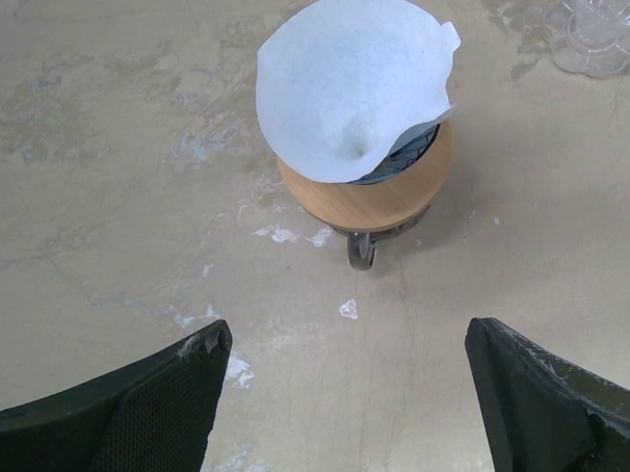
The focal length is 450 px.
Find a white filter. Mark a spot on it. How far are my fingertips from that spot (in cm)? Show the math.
Where the fingertips would meet: at (357, 329), depth: about 14.8 cm
White filter: at (357, 57), depth: about 26.5 cm
Forward = object depth - fingertip depth = 26.5 - 14.8 = 11.7 cm
Right of the fingertips: about -0.7 cm
Down from the fingertips: about -14.2 cm
Distance = sqrt(forward^2 + right^2 + down^2) = sqrt(11.7^2 + (-0.7)^2 + (-14.2)^2) = 18.4 cm
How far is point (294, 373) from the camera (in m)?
0.381
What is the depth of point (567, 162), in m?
0.405
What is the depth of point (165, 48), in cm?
44.4
